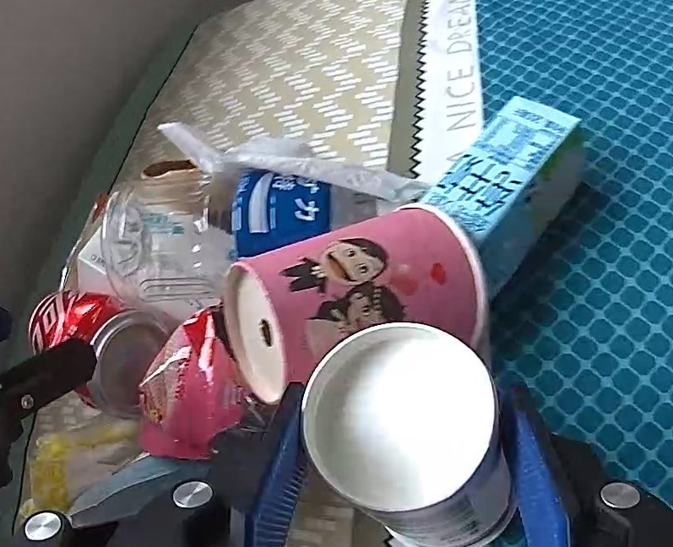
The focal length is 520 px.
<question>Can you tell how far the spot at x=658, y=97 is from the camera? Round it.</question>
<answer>approx. 25 cm</answer>
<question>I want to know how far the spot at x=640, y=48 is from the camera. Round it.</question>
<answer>approx. 28 cm</answer>
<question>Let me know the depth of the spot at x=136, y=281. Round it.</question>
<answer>approx. 25 cm</answer>
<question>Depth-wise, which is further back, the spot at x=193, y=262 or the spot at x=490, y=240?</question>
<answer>the spot at x=193, y=262</answer>
